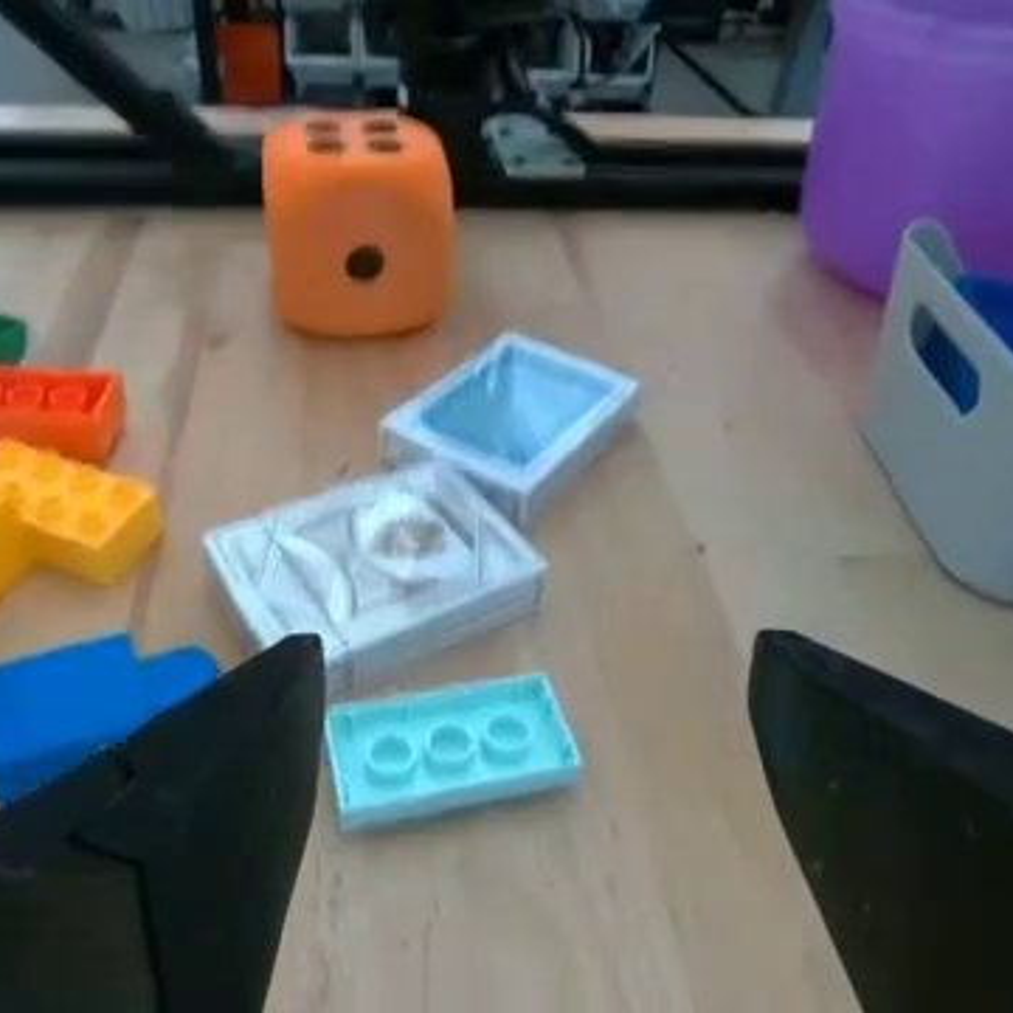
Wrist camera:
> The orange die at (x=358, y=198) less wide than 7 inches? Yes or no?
yes
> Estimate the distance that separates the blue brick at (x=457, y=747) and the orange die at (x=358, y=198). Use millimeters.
It's about 238 millimeters.
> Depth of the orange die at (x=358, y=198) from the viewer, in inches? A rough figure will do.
Close to 15 inches.
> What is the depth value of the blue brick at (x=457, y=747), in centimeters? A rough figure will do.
That's 24 centimeters.
